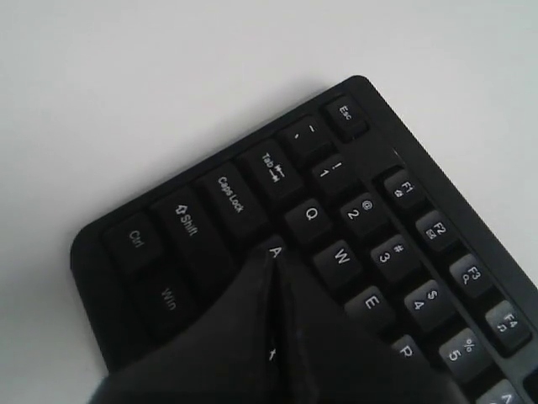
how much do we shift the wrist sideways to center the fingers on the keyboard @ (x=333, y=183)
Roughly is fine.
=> That's 1 inch to the right.
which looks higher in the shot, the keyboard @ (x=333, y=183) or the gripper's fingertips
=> The keyboard @ (x=333, y=183) is higher in the shot.
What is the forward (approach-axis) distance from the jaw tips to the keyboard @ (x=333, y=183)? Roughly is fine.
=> Something like 2 inches.
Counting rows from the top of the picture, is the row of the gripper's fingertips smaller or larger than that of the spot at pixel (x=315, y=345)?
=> The row number is smaller for the gripper's fingertips.
